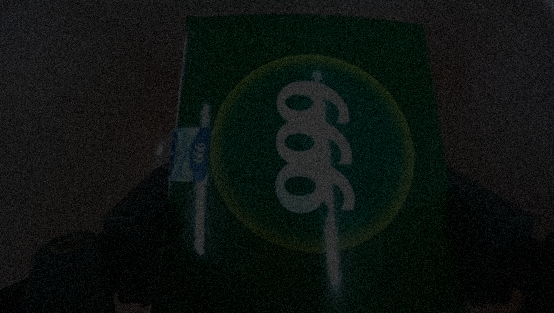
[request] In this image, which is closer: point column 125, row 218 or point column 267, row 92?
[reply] point column 125, row 218
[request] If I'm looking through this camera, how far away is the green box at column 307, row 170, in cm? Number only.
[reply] 8.0
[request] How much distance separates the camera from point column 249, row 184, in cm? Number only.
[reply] 7.9
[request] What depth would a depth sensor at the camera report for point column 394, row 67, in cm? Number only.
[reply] 8.7
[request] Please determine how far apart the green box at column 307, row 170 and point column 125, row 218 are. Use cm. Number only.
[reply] 4.6
